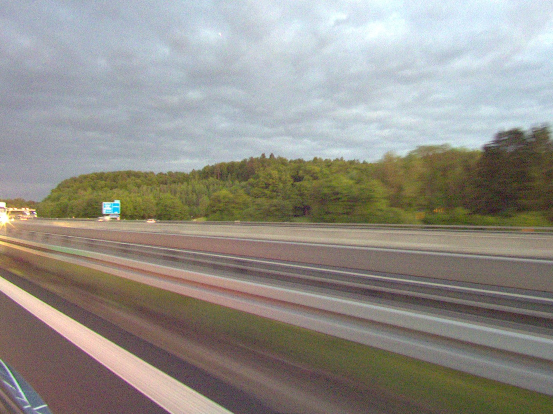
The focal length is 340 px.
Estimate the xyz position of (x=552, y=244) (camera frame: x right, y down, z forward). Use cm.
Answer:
(1158, 154, 1417)

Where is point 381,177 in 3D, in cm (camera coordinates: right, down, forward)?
(2228, -602, 7231)

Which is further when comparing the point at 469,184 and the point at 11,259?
the point at 469,184

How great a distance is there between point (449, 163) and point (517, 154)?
1209cm

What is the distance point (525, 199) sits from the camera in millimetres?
59917

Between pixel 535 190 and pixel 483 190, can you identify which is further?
pixel 483 190

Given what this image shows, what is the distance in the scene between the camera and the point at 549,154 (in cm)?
6013

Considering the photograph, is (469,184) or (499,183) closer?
(499,183)

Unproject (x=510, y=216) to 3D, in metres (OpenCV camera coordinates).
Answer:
(44.06, 1.75, 63.66)

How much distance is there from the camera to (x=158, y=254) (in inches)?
401

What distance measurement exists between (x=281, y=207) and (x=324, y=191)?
628 inches

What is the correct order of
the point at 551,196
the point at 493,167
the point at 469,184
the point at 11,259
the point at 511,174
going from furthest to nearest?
the point at 469,184, the point at 493,167, the point at 511,174, the point at 551,196, the point at 11,259

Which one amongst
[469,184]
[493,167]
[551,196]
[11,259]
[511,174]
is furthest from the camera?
[469,184]

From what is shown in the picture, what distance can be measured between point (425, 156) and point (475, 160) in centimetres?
1029

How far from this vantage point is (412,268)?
39.4 ft

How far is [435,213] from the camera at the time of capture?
7759cm

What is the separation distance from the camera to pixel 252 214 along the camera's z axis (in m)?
78.3

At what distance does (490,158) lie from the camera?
68575 mm

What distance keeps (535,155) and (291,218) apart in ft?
154

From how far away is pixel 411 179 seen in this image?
70.9 meters

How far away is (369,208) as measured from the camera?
58.0 metres

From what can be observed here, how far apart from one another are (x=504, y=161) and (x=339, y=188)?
33418 millimetres

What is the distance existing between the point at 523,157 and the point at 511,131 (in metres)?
6.96
